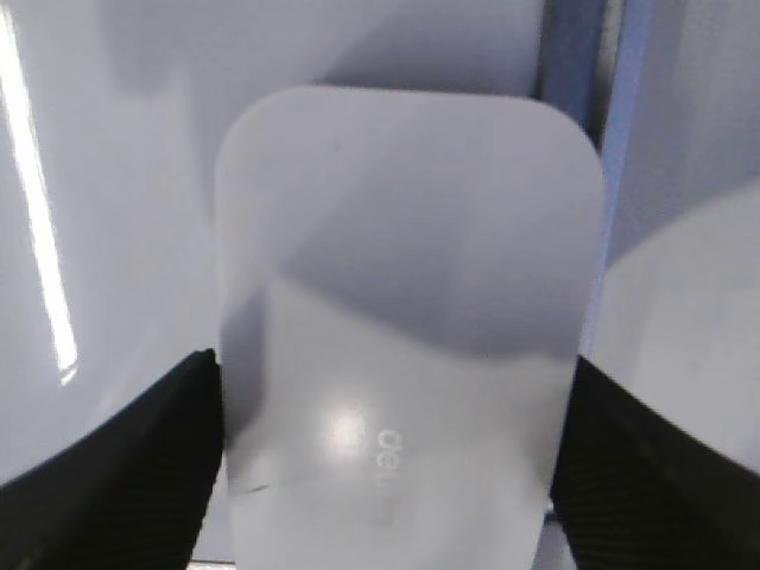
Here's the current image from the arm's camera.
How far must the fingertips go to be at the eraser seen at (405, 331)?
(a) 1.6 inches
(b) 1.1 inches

(b)

